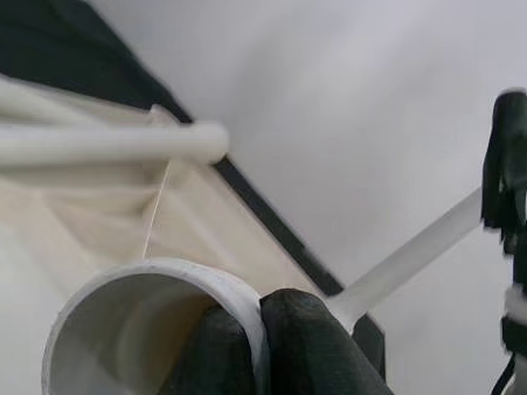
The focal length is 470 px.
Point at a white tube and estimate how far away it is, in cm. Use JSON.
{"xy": [8, 146], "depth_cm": 29.2}
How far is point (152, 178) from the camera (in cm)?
42.8
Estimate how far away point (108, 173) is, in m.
0.373
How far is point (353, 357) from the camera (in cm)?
6.9
